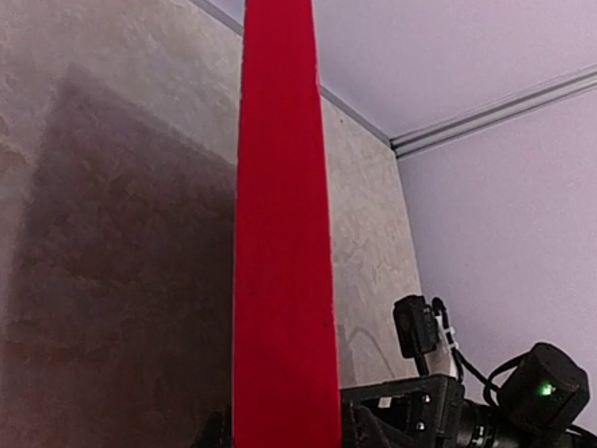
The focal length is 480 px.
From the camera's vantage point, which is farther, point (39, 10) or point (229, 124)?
point (229, 124)

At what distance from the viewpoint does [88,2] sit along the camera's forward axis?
0.30 meters

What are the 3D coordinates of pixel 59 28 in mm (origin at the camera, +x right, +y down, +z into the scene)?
(-164, -132, 278)

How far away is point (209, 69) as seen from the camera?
1.368 ft

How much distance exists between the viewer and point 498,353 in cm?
71.6

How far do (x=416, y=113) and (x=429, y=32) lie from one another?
225mm

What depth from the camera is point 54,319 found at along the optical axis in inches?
9.17

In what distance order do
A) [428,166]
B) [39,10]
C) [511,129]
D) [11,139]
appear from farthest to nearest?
1. [428,166]
2. [511,129]
3. [39,10]
4. [11,139]

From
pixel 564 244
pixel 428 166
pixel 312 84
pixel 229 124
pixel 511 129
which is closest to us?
pixel 312 84

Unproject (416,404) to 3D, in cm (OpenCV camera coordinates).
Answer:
(8.8, 13.4, 33.0)

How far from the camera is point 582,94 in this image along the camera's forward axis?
27.83 inches

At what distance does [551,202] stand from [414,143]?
0.900ft

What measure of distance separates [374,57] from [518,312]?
0.46 metres

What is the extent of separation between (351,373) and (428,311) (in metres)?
0.13

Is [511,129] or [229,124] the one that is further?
[511,129]

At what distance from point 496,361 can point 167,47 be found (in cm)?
67.0

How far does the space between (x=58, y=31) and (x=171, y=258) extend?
0.18m

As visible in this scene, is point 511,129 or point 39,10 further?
point 511,129

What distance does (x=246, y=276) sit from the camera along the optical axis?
0.282 feet

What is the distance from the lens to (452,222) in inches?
31.89

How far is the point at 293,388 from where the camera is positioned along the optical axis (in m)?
0.08

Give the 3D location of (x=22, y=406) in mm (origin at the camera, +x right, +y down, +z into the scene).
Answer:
(-139, 95, 201)

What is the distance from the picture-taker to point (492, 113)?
778 millimetres
